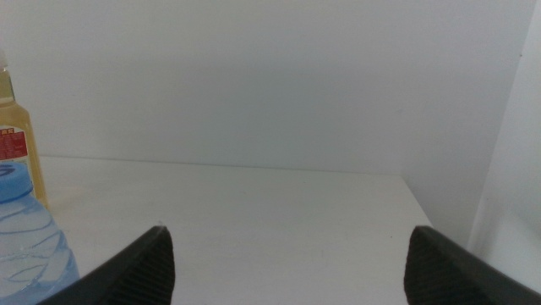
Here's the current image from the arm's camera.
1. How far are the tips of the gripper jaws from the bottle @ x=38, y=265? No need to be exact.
19 centimeters.
